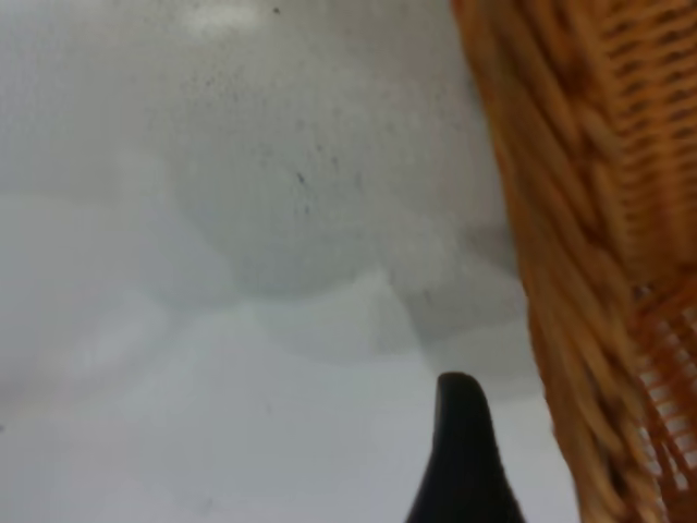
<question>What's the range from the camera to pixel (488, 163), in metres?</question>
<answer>I'd estimate 0.211 metres.</answer>
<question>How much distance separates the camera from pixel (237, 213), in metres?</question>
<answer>That's 0.197 metres.</answer>
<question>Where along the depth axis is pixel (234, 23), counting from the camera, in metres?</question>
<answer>Somewhere near 0.176 metres.</answer>
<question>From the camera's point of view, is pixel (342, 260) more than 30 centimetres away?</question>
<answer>no</answer>
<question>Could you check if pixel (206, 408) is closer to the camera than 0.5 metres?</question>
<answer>yes</answer>
